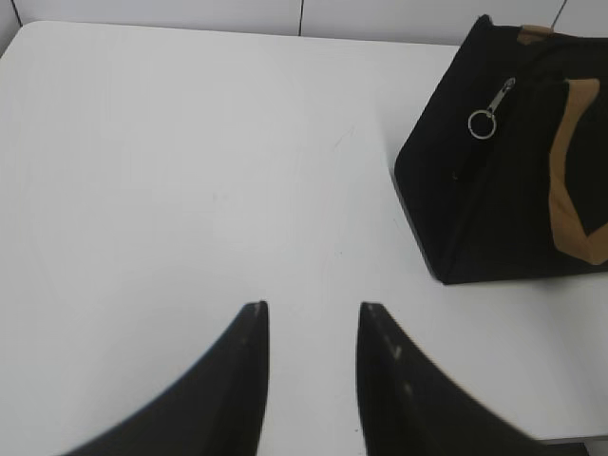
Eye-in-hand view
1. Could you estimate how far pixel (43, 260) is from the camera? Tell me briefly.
Somewhere near 15.6 inches.
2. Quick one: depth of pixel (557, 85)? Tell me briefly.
Close to 13.0 inches.
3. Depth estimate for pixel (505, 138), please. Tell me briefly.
13.7 inches or so.
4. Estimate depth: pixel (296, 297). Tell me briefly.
Approximately 15.8 inches.
